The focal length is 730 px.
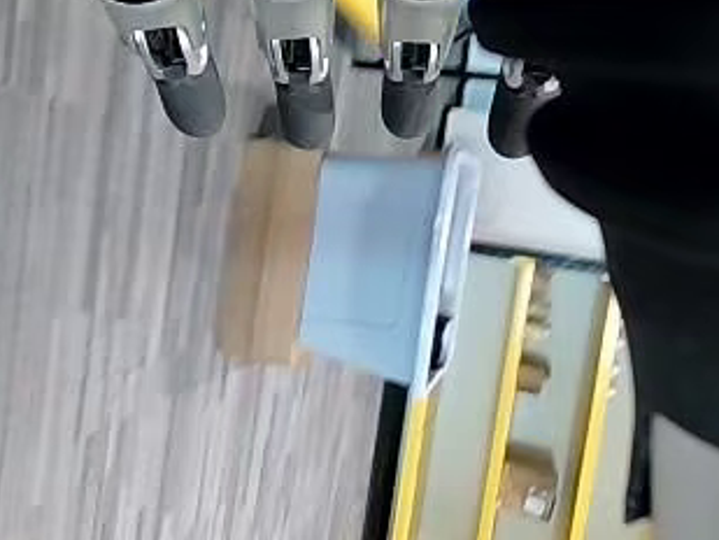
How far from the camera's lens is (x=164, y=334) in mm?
1085

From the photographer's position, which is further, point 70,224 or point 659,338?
point 70,224

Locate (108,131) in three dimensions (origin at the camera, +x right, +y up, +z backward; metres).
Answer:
(-0.306, 0.168, -0.883)

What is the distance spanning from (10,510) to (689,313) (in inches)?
37.36

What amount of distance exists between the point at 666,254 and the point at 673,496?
26 millimetres

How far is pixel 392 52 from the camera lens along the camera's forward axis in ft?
0.55

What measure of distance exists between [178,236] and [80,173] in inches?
9.47

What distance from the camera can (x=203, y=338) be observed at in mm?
1206

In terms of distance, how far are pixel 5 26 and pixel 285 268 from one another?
0.60m

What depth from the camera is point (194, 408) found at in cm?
122.1

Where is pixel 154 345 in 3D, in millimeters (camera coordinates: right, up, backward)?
(-304, -112, -1070)

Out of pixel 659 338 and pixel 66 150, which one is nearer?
pixel 659 338

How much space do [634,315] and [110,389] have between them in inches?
39.50

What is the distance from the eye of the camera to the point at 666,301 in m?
0.06

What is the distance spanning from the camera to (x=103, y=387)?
0.97m

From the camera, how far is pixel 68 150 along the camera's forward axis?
32.58 inches

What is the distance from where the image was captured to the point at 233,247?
124.3 centimetres

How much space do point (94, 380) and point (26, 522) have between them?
0.617 ft

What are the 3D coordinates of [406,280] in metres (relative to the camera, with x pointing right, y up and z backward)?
(0.073, -0.017, -1.149)

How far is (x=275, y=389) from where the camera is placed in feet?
5.07
